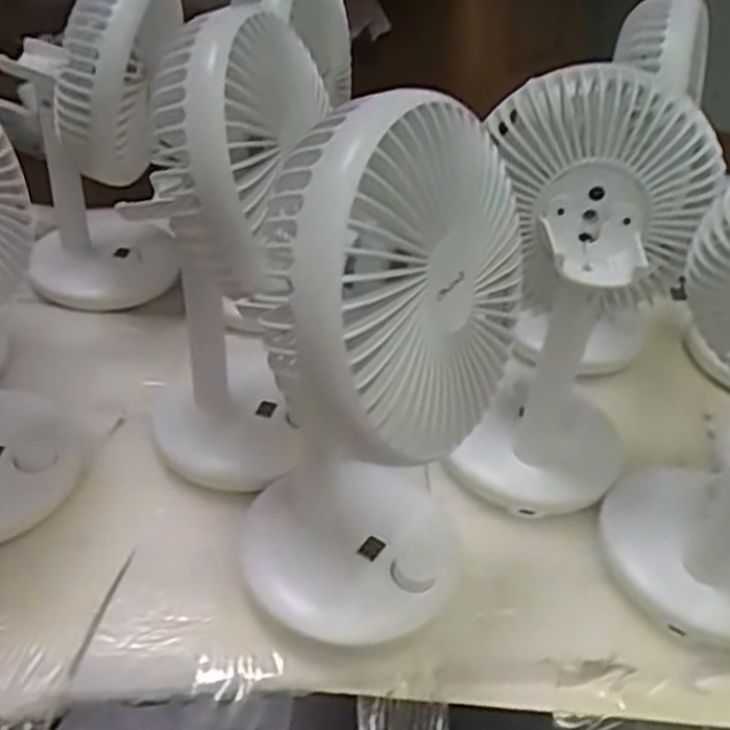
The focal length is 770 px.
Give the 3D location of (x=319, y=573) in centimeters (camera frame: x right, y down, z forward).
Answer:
(-2.3, 10.3, 38.0)

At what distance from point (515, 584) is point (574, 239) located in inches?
7.06

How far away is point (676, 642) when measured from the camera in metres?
0.375

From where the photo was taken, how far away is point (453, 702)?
0.355m

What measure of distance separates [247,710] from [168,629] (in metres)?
0.055

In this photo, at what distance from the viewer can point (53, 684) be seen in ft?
1.120

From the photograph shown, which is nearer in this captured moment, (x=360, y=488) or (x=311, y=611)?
(x=311, y=611)

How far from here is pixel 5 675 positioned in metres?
0.344

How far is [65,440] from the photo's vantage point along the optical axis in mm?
431

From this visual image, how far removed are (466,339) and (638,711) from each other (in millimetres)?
208

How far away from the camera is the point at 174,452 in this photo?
442mm

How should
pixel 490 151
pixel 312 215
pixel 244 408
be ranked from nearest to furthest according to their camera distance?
pixel 312 215, pixel 490 151, pixel 244 408

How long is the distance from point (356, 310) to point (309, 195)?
0.122 ft

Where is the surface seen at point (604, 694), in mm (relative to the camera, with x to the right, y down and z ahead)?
(113, 156, 362)

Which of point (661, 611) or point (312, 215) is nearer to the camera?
point (312, 215)

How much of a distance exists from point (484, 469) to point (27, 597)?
9.80 inches

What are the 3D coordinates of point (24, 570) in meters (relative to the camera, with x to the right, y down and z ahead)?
(-0.169, 0.103, 0.381)

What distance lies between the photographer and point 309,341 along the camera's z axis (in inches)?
9.30

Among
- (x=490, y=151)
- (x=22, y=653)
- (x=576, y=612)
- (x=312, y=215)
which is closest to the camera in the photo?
(x=312, y=215)

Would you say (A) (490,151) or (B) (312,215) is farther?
(A) (490,151)

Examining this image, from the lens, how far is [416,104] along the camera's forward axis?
248 mm

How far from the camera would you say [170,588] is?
381 mm

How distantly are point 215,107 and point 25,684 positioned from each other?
0.262 meters
